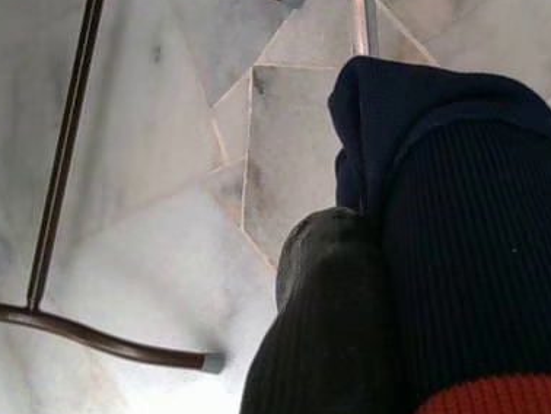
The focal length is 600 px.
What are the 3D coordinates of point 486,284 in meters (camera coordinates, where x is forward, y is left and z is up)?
(0.061, -0.023, -0.008)

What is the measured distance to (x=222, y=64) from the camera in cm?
72.7

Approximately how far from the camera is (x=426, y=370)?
61 mm

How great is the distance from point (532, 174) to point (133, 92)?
0.76m

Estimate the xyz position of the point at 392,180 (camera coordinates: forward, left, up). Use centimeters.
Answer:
(8.4, -1.7, 0.4)

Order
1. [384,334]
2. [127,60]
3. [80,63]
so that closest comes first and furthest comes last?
[384,334], [80,63], [127,60]

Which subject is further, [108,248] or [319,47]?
[108,248]

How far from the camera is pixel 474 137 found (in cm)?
7.6

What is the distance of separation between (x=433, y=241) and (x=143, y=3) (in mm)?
782

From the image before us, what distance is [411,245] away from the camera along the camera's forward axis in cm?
7.0

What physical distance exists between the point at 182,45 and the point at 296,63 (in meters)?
0.16

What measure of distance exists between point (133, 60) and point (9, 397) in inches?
19.48

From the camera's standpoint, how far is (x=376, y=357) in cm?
6.3

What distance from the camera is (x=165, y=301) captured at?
0.76m

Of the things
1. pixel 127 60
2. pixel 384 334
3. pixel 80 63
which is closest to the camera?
pixel 384 334

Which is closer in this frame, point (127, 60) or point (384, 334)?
point (384, 334)

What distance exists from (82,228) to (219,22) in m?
0.33

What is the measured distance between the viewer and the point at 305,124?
0.69 meters

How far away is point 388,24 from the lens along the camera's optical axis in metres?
0.65

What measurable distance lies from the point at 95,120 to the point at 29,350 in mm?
328

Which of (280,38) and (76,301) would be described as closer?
(280,38)

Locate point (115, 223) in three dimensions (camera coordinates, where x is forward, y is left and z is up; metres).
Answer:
(0.787, 0.204, -0.021)

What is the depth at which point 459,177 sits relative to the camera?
72mm
